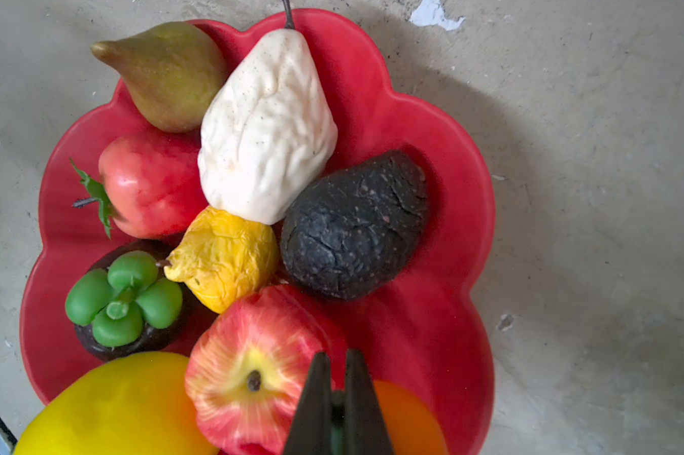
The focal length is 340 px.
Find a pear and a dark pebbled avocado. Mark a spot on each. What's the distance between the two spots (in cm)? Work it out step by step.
Pear: pixel (171, 65), depth: about 16.4 cm
Dark pebbled avocado: pixel (357, 217), depth: about 14.6 cm
Gap across the image: about 11.0 cm
Depth gap = 16.4 - 14.6 = 1.8 cm
Distance = sqrt(gap across the image^2 + depth gap^2) = sqrt(11.0^2 + 1.8^2) = 11.1 cm
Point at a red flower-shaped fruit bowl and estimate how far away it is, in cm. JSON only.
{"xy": [415, 327], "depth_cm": 16.1}
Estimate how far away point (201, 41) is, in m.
0.177
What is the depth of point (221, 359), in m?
0.138
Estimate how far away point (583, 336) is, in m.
0.167
